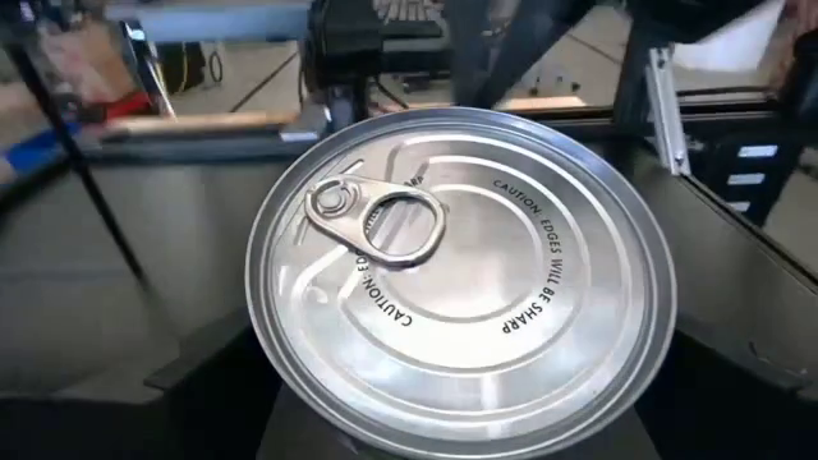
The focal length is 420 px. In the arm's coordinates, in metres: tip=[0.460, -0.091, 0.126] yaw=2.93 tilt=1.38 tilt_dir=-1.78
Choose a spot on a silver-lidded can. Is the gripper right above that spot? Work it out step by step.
Silver-lidded can: at (473, 350)
Going straight down, the gripper lands at: (450, 306)
Gap right in the image ≈ 0.003 m
Gap up in the image ≈ -0.026 m
Image right, in the arm's axes = (cos(yaw), sin(yaw)) = (cos(2.93), sin(2.93)) = (-0.978, 0.210)
Image up, in the arm's axes = (-sin(yaw), cos(yaw)) = (-0.210, -0.978)
Move = gap right * image right + gap up * image up = 0.003 * (-0.978, 0.210) + (-0.026) * (-0.210, -0.978) = (0.003, 0.026) m
Goal = tip + move = (0.460, -0.091) + (0.003, 0.026) = (0.463, -0.065) m
Length of the move = sqrt(0.003^2 + 0.026^2) = 0.026 m
Lined up (within 0.02 m)? 0.026 >= 0.02, so no
